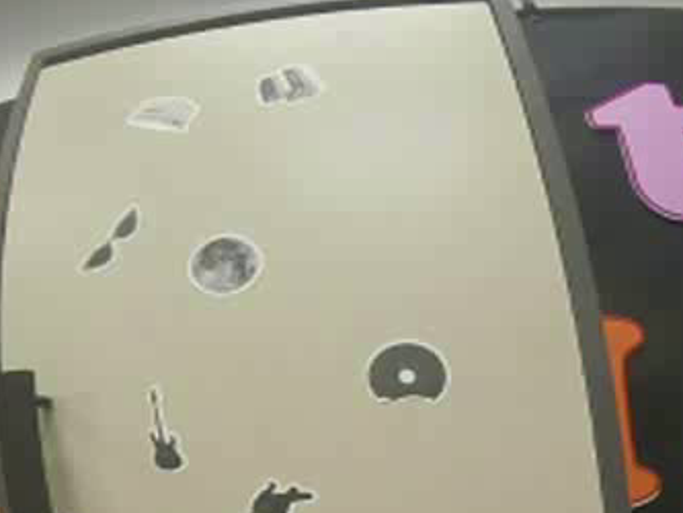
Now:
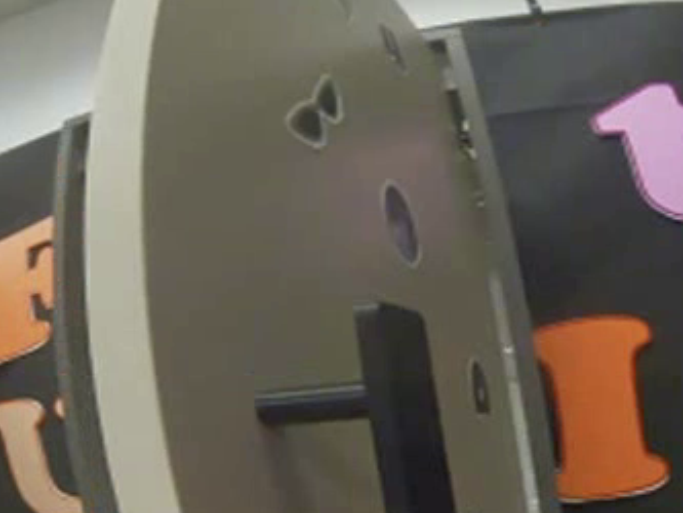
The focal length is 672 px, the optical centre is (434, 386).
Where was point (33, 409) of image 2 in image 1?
out of view
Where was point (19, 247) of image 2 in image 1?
out of view
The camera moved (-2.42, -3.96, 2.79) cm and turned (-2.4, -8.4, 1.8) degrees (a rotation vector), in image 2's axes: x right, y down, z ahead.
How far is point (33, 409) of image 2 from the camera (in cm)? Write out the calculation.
In image 1: out of view, so can't triangulate
Depth by eye ~ 89.5 cm
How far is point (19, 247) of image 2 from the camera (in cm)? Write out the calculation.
In image 1: out of view, so can't triangulate
Depth by eye ~ 90.8 cm
